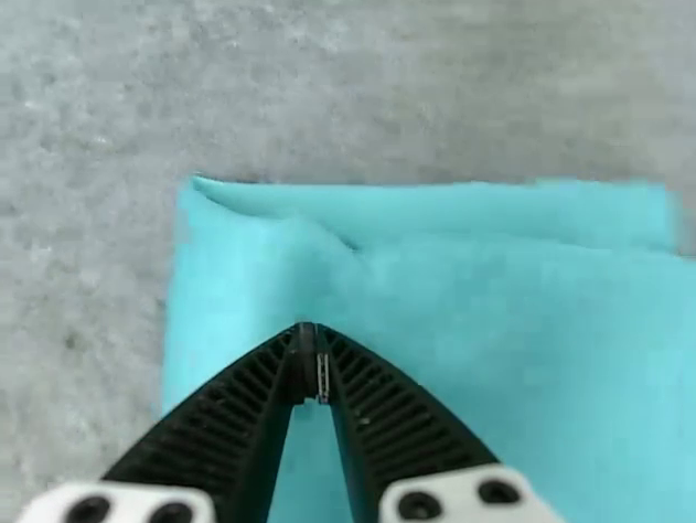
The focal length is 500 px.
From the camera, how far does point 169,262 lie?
0.15 m

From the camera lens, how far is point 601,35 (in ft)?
0.54

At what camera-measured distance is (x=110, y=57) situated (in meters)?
0.14

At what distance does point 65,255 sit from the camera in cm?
14.3

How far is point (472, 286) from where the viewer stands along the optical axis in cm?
14.2

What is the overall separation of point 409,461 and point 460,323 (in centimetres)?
6.5

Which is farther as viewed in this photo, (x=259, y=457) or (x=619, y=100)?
(x=619, y=100)

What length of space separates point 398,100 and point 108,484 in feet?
0.41

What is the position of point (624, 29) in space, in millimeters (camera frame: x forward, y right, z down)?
(165, 90, -75)

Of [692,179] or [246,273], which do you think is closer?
[246,273]

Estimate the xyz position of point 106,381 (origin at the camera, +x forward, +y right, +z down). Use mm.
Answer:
(150, -72, 36)

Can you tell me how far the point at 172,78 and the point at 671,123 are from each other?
0.530ft

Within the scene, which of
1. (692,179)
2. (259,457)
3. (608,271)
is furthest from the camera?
(692,179)

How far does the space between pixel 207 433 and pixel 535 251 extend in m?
0.10

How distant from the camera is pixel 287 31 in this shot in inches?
5.78

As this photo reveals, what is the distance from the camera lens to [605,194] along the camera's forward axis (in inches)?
6.34

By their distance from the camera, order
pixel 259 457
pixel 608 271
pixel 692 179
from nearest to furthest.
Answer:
1. pixel 259 457
2. pixel 608 271
3. pixel 692 179

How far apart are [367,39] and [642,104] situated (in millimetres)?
94

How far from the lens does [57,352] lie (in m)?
0.15

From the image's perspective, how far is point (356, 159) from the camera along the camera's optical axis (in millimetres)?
155

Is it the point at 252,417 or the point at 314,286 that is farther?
the point at 314,286

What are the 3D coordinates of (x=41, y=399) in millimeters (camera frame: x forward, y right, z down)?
(147, -91, 41)

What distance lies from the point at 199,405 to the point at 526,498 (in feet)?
0.19
